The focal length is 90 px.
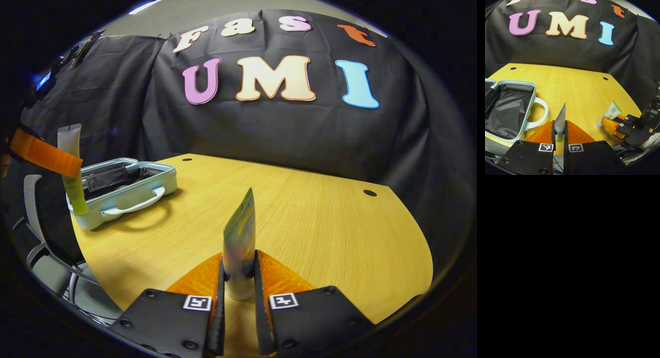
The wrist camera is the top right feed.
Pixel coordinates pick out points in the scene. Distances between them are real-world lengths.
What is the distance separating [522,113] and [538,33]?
0.66 m

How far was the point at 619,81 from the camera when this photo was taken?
942 millimetres

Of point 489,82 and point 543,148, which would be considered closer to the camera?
point 543,148

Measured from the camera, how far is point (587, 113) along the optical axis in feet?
1.18

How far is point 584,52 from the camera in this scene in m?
0.68

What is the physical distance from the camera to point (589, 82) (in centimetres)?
60.0

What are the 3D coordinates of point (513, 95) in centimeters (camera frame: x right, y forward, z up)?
(-28.8, 33.6, -4.3)

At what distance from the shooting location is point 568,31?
53.3 centimetres

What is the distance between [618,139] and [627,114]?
0.636 ft

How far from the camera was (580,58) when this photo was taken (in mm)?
712

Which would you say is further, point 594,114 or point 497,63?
point 497,63

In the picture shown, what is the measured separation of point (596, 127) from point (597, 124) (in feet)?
0.07

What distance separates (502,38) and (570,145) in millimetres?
927

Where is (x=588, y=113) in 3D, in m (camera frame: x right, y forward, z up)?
(0.073, 0.362, -0.133)

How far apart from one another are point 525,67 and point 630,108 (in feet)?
2.89

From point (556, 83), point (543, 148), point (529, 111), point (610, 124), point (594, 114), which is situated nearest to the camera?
point (543, 148)

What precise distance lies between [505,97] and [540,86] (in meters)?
0.21

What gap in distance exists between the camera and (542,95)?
15.77 inches

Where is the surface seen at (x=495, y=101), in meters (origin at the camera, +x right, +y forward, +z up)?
(-0.355, 0.263, -0.078)

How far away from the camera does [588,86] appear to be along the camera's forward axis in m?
0.56

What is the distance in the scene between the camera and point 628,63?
0.77 meters

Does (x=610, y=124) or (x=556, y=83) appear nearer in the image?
(x=610, y=124)

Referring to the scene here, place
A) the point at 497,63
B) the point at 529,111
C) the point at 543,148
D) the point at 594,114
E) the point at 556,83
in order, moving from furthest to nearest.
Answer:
the point at 497,63, the point at 556,83, the point at 594,114, the point at 529,111, the point at 543,148
